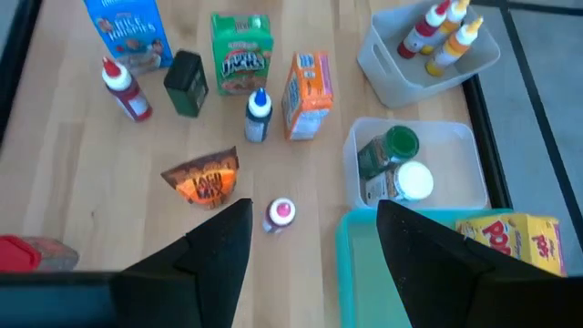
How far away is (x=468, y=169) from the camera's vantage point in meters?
0.45

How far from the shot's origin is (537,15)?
194.3cm

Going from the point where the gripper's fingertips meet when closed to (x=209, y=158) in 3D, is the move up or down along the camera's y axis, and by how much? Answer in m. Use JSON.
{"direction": "up", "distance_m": 0.022}

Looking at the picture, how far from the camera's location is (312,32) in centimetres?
52.5

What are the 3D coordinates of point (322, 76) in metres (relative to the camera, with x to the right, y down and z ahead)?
(0.039, -0.100, 0.350)

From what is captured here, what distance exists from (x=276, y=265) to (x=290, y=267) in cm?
1.9

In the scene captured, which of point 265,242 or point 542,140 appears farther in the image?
point 542,140

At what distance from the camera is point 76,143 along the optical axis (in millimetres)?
402

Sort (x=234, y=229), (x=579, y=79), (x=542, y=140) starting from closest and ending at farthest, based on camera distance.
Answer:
(x=234, y=229), (x=542, y=140), (x=579, y=79)

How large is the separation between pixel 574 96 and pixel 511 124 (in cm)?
54.6

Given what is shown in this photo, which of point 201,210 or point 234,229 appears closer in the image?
point 234,229

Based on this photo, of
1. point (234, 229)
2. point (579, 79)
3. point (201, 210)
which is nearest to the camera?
point (234, 229)

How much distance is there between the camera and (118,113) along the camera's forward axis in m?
0.42

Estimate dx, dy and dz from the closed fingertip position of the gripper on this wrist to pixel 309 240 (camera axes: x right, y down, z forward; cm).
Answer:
(1.6, 9.2, 30.3)

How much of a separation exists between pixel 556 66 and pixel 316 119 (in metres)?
2.23

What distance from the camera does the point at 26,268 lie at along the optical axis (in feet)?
0.92

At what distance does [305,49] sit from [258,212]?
11.48 inches

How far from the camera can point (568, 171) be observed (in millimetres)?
1575

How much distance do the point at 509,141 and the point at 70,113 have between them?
1.89 meters

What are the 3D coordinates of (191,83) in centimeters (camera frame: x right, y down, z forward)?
(-12.6, -10.0, 37.7)

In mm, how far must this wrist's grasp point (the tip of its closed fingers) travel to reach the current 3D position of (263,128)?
300

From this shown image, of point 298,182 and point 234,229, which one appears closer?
point 234,229

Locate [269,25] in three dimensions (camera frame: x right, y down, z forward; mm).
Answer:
(-26, -169, 366)

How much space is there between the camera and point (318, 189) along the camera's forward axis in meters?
0.44

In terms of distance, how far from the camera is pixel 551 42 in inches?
74.20

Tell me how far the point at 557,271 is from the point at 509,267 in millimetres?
369

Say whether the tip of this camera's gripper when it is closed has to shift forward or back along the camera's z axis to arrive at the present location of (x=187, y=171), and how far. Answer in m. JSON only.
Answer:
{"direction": "forward", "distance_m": 0.199}
